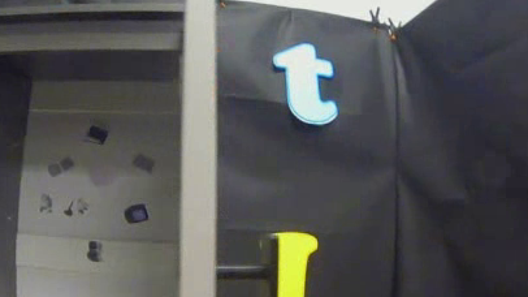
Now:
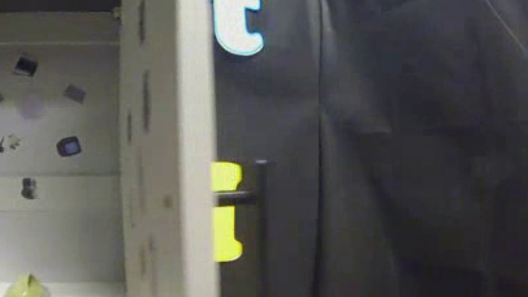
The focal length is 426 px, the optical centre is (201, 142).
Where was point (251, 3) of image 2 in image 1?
[324, 70]
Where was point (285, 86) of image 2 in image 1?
[361, 154]
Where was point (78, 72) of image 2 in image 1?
[147, 141]
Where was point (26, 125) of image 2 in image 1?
[95, 191]
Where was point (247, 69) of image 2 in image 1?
[323, 138]
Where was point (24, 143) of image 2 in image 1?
[92, 208]
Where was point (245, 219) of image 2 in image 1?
[316, 289]
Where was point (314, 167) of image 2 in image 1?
[391, 235]
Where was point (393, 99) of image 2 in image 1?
[470, 162]
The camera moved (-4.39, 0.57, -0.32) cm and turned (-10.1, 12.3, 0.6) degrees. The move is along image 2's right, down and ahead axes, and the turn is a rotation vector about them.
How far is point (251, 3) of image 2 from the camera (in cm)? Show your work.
Same point in image 1: (324, 70)
Lens distortion: too large to triangulate
Depth by eye ≈ 123.4 cm
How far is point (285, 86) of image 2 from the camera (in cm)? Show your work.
Same point in image 1: (361, 154)
Lens distortion: too large to triangulate
Depth by eye ≈ 125.8 cm
